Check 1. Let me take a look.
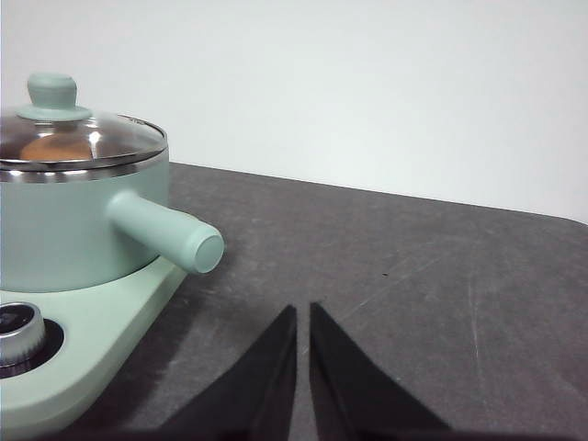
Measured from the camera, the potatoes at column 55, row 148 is 26.5 centimeters away.
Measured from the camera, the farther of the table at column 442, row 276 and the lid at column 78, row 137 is the table.
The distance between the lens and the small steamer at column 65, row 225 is 26.9 centimeters.
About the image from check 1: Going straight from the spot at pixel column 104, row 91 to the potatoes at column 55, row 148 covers 52.0 centimeters.
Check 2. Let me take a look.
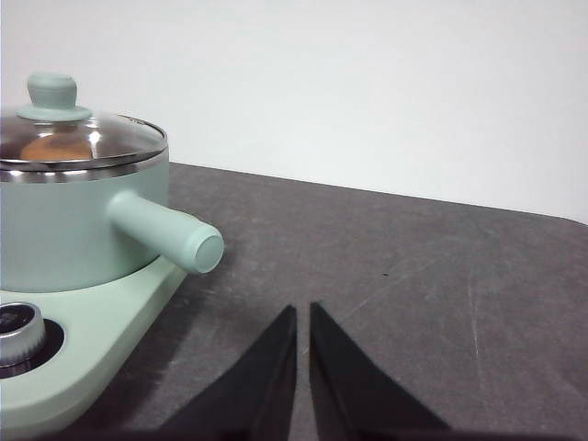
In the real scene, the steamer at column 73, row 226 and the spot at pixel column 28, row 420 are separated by 11.7 centimeters, point to point.
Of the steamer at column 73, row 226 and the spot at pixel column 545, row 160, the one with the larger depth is the spot at pixel column 545, row 160.
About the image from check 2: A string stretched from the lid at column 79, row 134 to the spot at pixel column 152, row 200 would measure 6.6 centimeters.
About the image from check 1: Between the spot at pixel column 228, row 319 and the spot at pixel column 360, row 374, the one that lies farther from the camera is the spot at pixel column 228, row 319.
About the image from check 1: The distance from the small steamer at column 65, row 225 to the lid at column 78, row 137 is 6.1 centimeters.
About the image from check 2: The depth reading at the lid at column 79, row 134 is 28.7 centimeters.
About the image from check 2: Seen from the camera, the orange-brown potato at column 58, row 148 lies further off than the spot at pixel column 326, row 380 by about 17.9 centimeters.
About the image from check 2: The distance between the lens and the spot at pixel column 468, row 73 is 65.2 centimeters.
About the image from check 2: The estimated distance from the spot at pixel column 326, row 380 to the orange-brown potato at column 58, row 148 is 25.3 centimeters.
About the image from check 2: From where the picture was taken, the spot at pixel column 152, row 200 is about 31.2 centimeters away.
